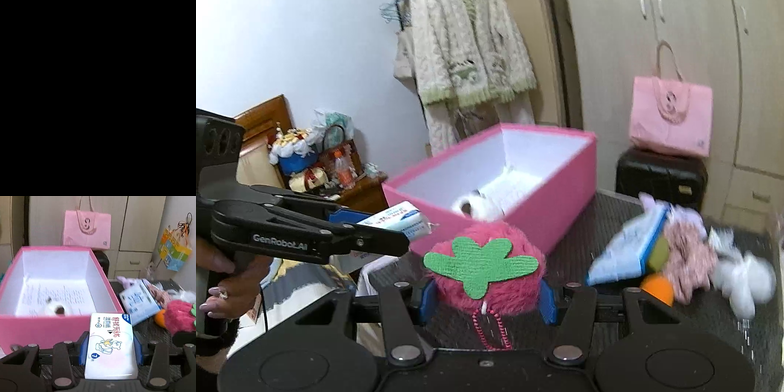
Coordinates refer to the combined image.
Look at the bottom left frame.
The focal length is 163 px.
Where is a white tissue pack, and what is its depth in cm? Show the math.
Location: (111, 345)
Edges: (87, 346), (134, 346)
Apparent size = 134 - 87 = 47 px
Actual size ≈ 3.8 cm
Distance = focal length * actual size / apparent size = 163 * 3.8 / 47 = 13.2 cm
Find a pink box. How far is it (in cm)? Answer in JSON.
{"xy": [38, 328], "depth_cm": 21.2}
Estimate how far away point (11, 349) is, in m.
0.223
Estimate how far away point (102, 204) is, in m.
1.026
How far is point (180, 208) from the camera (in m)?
1.023
